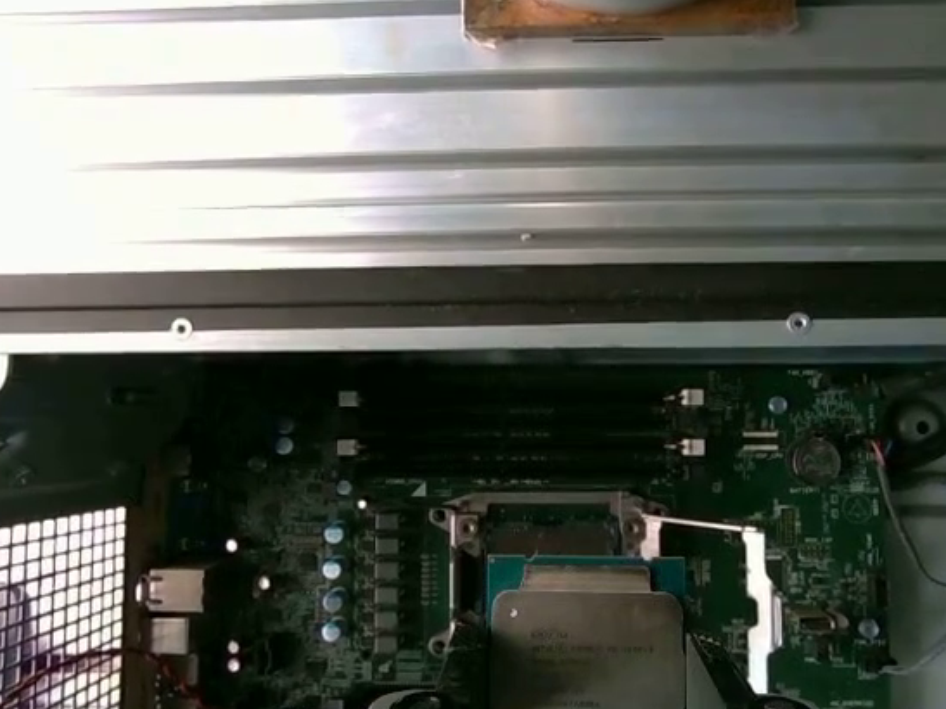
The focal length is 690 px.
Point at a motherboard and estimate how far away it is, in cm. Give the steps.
Location: (362, 490)
Opposite edges: (165, 541), (882, 550)
Size in pixels = √((882 - 165)² + (550 - 541)²) = 717 px
Physical size ≈ 30.7 cm
Depth = focal length × physical size / size in pixels = 690 × 30.7 / 717 = 29.5 cm
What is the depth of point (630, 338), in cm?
14.9
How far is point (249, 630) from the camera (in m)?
0.293
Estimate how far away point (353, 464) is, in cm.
29.2
